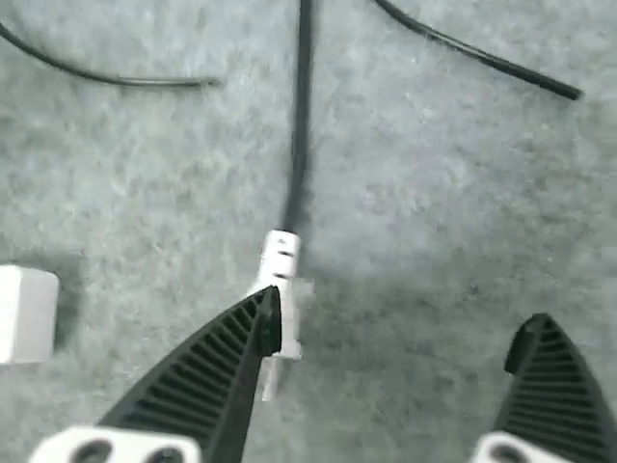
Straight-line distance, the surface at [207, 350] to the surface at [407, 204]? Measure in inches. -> That's roughly 3.4 inches.
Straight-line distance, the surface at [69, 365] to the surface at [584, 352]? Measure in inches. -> That's roughly 6.7 inches.
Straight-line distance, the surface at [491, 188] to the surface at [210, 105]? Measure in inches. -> That's roughly 4.3 inches.
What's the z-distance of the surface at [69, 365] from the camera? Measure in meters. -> The camera is 0.149 meters from the surface at [69, 365].
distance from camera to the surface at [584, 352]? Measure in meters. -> About 0.141 meters from the camera.
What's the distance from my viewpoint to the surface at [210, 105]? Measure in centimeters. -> It's roughly 16.8 centimeters from the lens.
